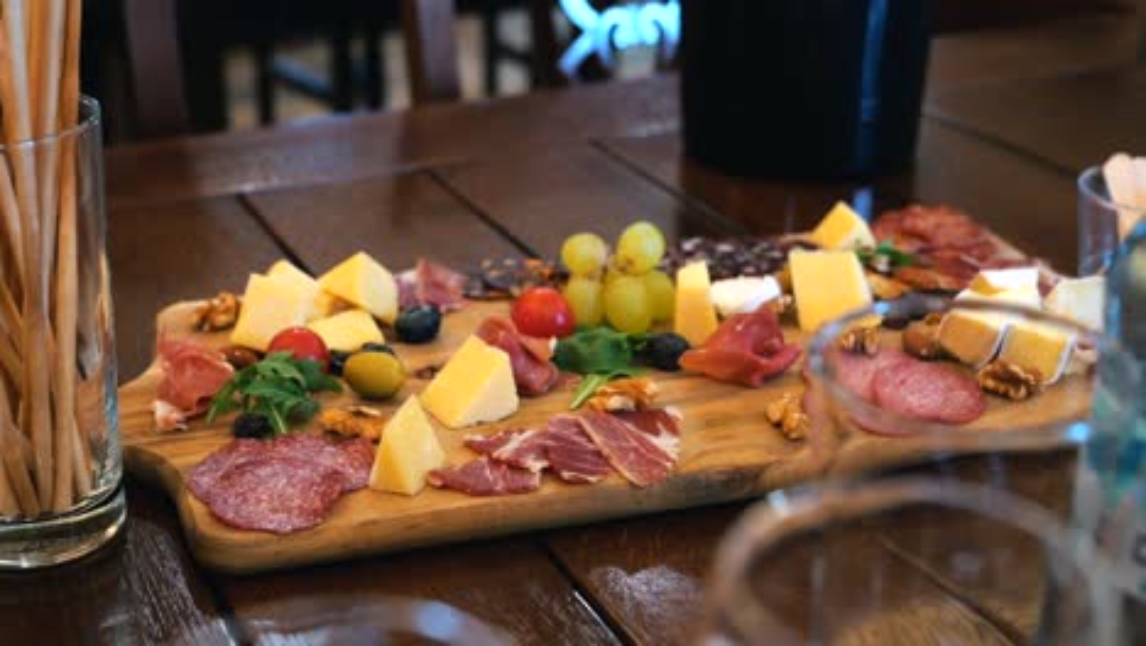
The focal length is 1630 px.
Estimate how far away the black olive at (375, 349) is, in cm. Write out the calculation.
Endpoints: (358, 349), (396, 354)
Actual size ≈ 2.1 cm
Apparent size = sqrt((396 - 358)^2 + (354 - 349)^2) = 38 px
Distance = focal length * actual size / apparent size = 1630 * 2.1 / 38 = 90.1 cm
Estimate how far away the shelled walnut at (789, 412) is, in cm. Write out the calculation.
Endpoints: (793, 390), (793, 440)
Actual size ≈ 2.6 cm
Apparent size = 440 - 390 = 50 px
Distance = focal length * actual size / apparent size = 1630 * 2.6 / 50 = 84.8 cm
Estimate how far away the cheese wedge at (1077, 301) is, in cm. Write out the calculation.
Endpoints: (1043, 302), (1104, 302)
Actual size ≈ 3.3 cm
Apparent size = 1104 - 1043 = 61 px
Distance = focal length * actual size / apparent size = 1630 * 3.3 / 61 = 88.2 cm
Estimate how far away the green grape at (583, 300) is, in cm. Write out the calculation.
Endpoints: (583, 277), (583, 325)
Actual size ≈ 2.9 cm
Apparent size = 325 - 277 = 48 px
Distance = focal length * actual size / apparent size = 1630 * 2.9 / 48 = 98.5 cm
